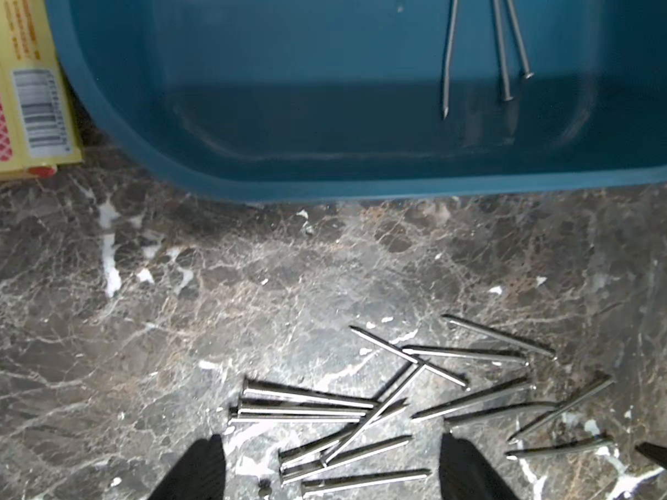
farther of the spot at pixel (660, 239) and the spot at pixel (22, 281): The spot at pixel (660, 239).
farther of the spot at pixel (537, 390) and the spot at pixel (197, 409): The spot at pixel (537, 390).
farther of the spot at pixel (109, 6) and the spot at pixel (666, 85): The spot at pixel (666, 85).
